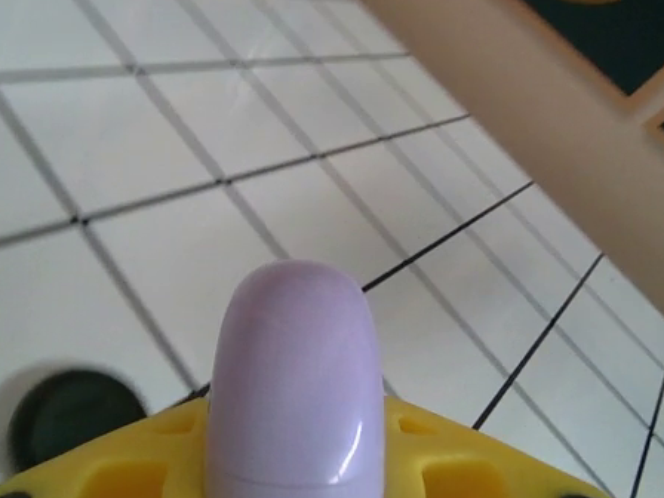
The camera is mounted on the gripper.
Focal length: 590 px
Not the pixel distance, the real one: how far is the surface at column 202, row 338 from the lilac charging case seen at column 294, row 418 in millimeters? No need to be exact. 220 millimetres.
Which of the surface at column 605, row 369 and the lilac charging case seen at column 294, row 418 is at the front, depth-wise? The lilac charging case seen at column 294, row 418.
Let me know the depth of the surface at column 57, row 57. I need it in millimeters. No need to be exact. 333 millimetres.
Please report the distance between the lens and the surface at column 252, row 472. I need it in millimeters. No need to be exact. 63 millimetres.
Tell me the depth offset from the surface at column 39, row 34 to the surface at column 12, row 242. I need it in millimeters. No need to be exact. -90 millimetres.
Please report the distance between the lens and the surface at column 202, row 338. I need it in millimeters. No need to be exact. 274 millimetres.
